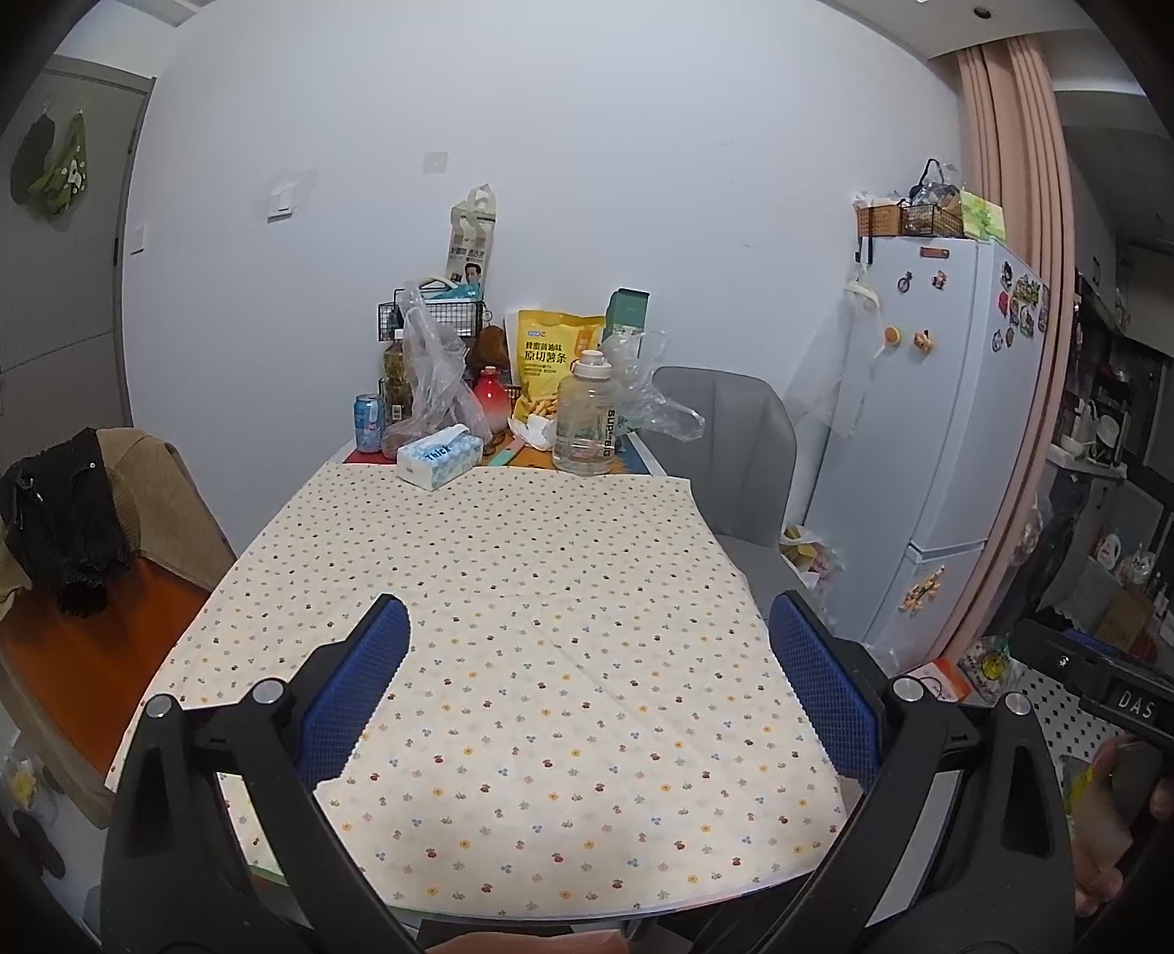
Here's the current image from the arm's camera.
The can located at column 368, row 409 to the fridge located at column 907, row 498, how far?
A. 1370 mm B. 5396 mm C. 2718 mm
A. 1370 mm
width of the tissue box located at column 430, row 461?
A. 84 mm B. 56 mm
A. 84 mm
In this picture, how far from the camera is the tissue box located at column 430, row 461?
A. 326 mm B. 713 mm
B. 713 mm
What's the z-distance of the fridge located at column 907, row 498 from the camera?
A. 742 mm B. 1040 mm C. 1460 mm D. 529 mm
B. 1040 mm
